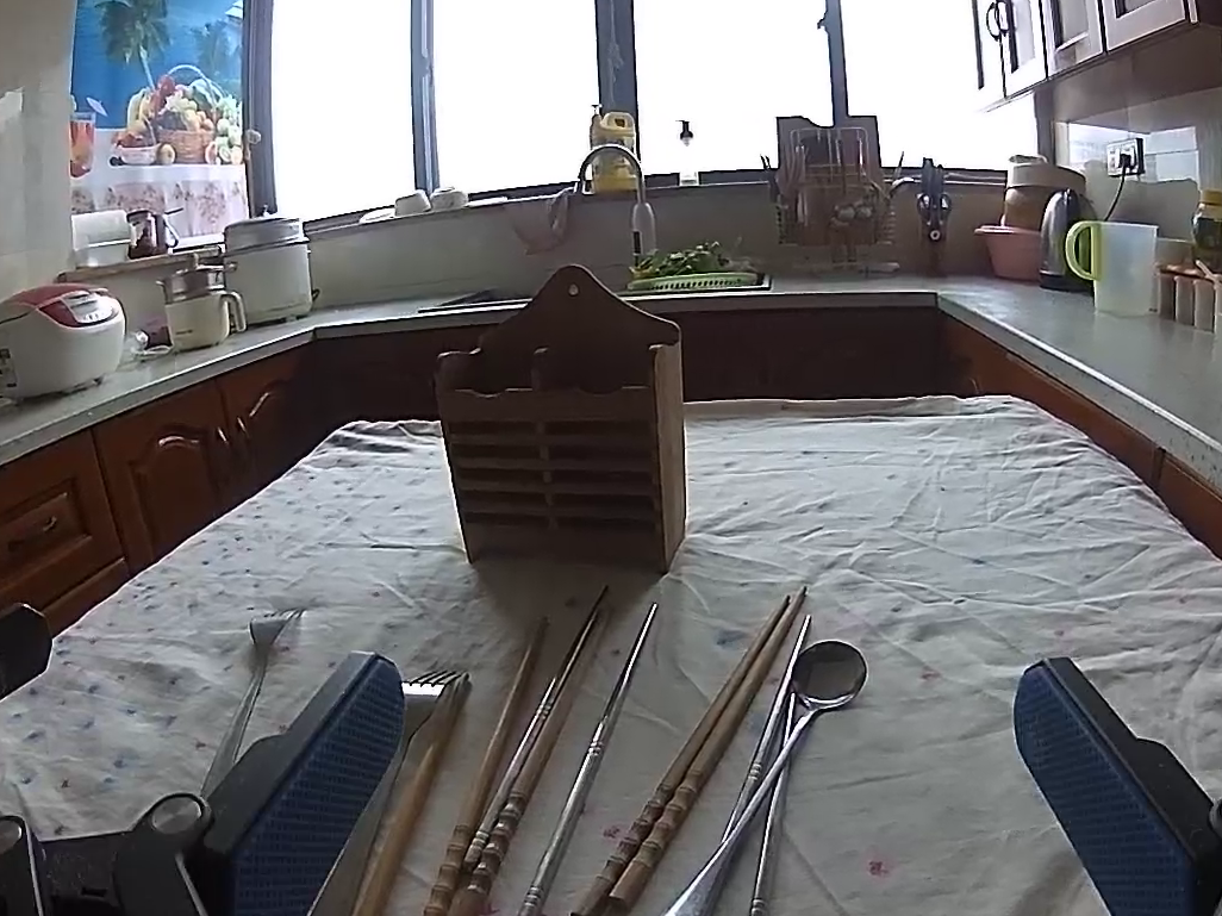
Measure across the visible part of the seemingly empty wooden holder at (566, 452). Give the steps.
Actual size ≈ 19.3 cm
Edge pixels: (560, 268), (560, 558)
Size in the image = 558 - 268 = 290 px
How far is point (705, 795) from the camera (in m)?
0.267
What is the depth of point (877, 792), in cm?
25.9
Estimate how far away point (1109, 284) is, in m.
1.111
